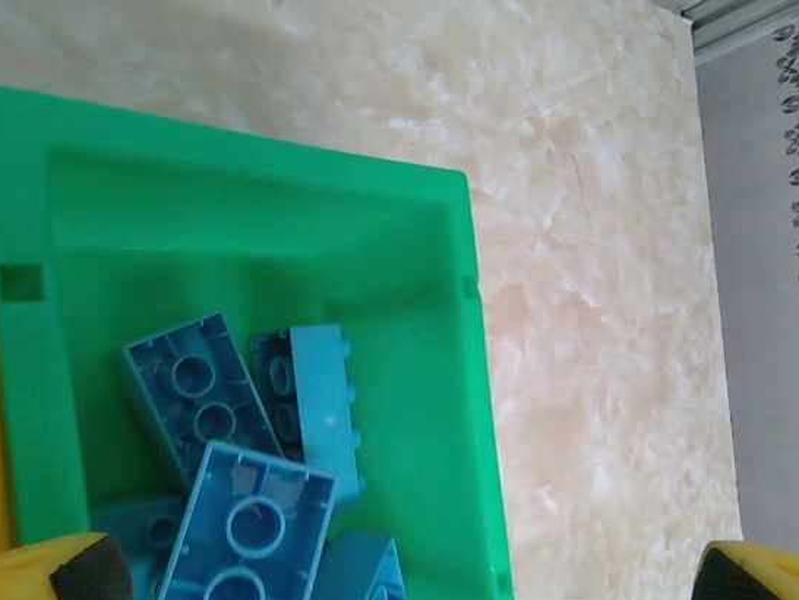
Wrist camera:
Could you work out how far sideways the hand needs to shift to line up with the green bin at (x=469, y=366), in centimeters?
right 1.8 centimeters

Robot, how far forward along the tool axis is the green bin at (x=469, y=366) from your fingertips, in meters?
0.083 meters

